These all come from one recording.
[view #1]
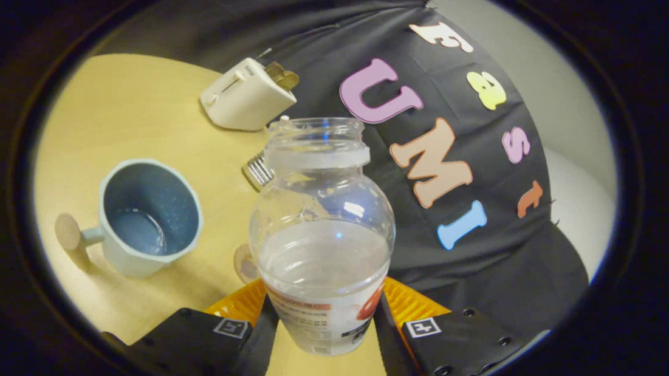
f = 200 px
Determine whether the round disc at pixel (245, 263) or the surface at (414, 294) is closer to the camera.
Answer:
the surface at (414, 294)
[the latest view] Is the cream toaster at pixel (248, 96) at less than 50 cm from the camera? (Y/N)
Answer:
Y
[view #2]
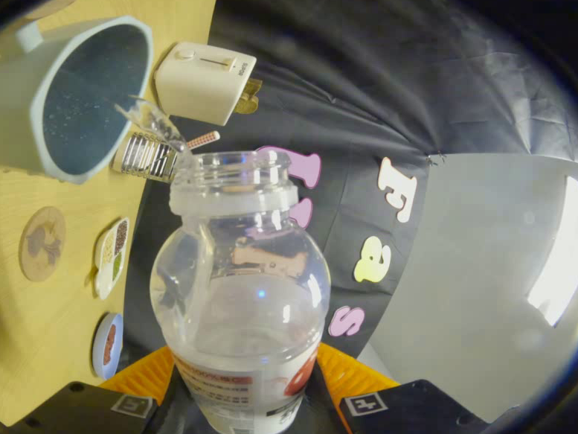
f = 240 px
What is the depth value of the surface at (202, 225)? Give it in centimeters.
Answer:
7.4 cm
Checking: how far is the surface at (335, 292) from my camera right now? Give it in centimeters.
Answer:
109.7 cm
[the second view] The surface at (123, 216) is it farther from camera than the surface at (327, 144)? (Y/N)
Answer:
N
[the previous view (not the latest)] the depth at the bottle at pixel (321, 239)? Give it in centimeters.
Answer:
7.4 cm
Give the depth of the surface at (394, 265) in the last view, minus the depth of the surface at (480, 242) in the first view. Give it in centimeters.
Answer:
53.2 cm
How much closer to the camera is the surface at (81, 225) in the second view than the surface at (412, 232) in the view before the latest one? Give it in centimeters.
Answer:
59.7 cm
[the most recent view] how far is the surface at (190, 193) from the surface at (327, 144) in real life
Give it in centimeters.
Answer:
101.5 cm
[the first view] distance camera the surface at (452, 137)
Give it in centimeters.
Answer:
74.3 cm
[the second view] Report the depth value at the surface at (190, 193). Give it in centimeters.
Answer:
7.2 cm
